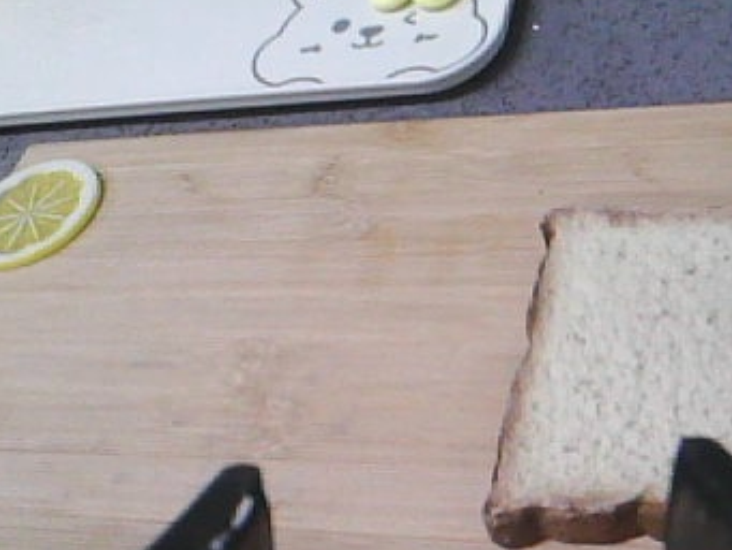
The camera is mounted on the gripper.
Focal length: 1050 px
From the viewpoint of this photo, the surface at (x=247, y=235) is 0.403 m away.
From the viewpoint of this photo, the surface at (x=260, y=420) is 0.343 m away.
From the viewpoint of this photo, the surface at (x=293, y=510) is 0.316 m away.
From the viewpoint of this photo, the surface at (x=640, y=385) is 0.286 m away.
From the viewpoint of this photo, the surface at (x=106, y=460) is 0.352 m away.
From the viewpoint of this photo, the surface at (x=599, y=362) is 0.294 m away.
